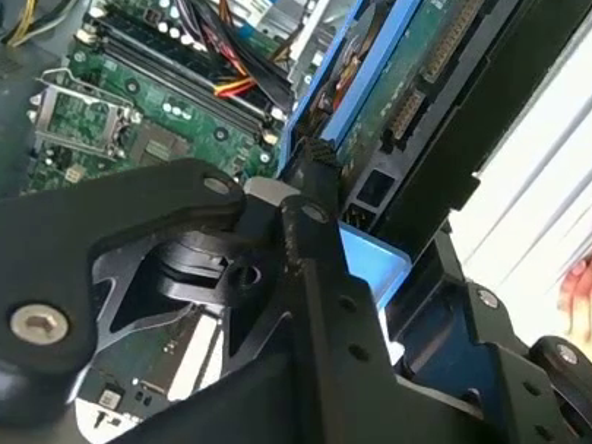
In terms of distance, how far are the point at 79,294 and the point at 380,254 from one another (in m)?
0.07

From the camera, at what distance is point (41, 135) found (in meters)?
0.45

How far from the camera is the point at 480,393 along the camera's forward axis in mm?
94

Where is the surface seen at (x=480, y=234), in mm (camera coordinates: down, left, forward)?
(11, -159, 493)

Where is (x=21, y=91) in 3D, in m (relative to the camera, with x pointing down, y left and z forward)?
(-0.091, 0.191, 0.416)

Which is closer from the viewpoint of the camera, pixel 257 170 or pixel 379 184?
pixel 379 184

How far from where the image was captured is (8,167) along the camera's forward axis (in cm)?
46.4

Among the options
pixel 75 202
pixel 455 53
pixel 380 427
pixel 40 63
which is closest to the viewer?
pixel 380 427

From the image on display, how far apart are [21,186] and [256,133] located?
8.66 inches

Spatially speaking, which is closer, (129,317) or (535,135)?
(129,317)

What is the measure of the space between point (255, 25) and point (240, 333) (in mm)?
305

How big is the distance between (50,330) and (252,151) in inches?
15.82

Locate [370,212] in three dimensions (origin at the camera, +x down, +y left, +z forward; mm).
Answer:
(-2, -17, 132)

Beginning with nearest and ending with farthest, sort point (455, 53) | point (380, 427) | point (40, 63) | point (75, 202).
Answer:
point (380, 427) < point (75, 202) < point (455, 53) < point (40, 63)

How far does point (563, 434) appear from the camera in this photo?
0.269 ft

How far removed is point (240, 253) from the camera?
0.386 ft

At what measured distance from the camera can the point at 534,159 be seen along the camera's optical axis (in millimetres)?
458

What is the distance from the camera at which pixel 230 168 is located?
1.552 feet

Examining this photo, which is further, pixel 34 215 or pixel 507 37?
pixel 507 37

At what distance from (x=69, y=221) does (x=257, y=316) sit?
1.51 inches

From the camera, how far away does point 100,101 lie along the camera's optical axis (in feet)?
1.47

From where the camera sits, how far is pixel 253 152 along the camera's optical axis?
465mm
